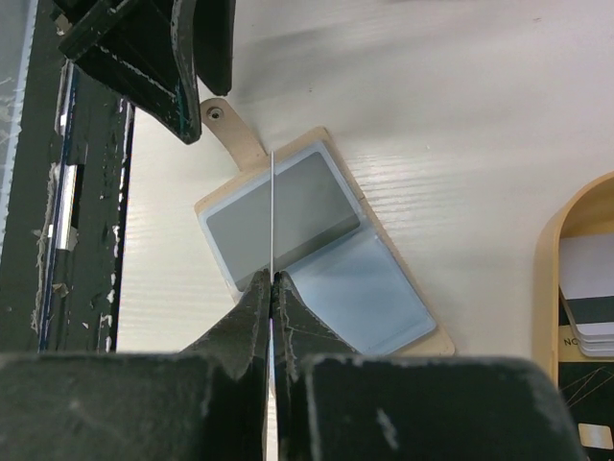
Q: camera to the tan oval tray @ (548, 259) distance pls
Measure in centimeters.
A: ~19.4 centimeters
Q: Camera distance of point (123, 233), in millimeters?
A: ~299 millimeters
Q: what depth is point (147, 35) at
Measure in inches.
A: ~7.9 inches
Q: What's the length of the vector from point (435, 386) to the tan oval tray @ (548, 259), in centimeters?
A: ~18.9 centimeters
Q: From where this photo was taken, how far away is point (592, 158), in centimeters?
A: ~23.1 centimeters
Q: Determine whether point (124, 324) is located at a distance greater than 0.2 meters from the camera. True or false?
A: True
